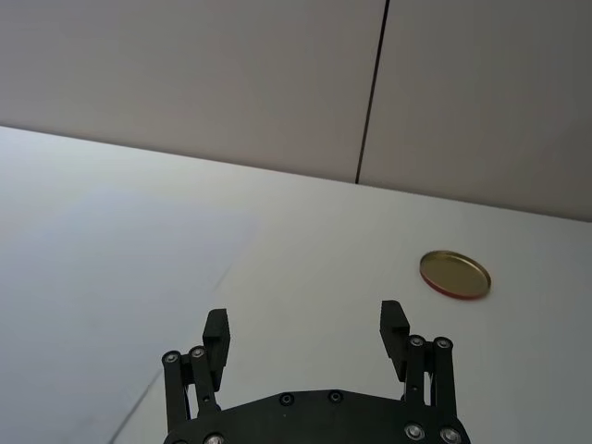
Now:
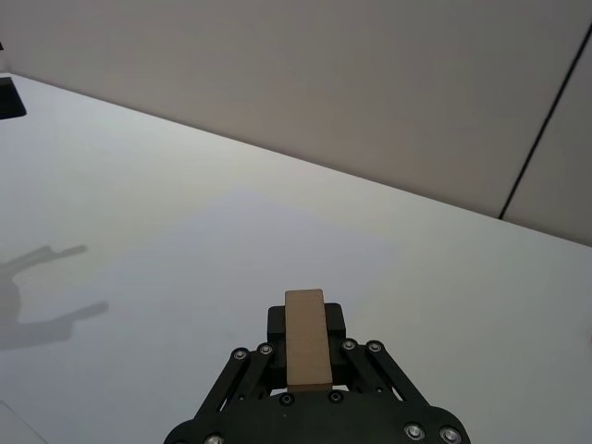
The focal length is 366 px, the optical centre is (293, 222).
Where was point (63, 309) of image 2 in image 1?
out of view
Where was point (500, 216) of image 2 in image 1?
[356, 181]
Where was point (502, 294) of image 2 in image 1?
[353, 243]
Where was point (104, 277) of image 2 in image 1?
out of view
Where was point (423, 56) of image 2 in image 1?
[262, 44]
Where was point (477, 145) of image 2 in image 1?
[324, 120]
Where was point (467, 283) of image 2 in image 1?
[324, 239]
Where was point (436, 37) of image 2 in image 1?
[269, 26]
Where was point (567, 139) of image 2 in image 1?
[390, 106]
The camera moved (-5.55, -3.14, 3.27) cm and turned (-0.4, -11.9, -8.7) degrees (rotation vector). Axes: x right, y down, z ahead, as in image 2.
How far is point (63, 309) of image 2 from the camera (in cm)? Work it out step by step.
Same point in image 1: out of view, so can't triangulate
Depth by eye ~ 28.3 cm
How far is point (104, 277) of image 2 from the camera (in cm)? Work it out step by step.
Same point in image 1: out of view, so can't triangulate
Depth by eye ~ 31.4 cm
